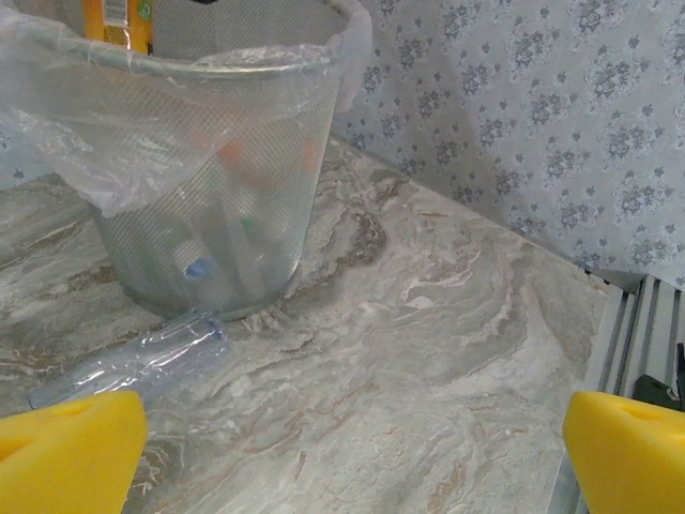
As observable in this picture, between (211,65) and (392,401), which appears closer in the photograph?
(211,65)

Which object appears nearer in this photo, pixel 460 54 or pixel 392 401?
pixel 392 401

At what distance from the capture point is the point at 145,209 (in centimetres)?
31.6

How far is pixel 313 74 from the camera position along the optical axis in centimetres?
27.8

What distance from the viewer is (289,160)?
0.337 m

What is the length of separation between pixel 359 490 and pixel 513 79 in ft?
1.895

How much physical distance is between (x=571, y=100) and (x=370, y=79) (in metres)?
0.331

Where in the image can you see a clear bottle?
(134, 362)

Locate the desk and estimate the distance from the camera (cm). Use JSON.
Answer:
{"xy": [428, 352], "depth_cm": 46.6}

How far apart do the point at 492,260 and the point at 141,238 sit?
0.453m

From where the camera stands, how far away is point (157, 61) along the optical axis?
0.233 meters

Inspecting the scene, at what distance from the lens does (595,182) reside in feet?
2.025

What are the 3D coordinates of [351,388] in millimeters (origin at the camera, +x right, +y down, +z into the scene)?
(4, 130, 420)

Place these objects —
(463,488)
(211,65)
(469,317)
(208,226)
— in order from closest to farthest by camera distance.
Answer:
(211,65) < (208,226) < (463,488) < (469,317)

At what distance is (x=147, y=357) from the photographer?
0.398 m

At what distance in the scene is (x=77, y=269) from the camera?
1.517ft

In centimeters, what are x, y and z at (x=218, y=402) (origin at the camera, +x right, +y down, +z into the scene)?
(-11.9, 13.3, 38.6)

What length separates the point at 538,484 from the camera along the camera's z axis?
1.257ft

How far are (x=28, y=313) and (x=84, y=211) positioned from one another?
16.0cm
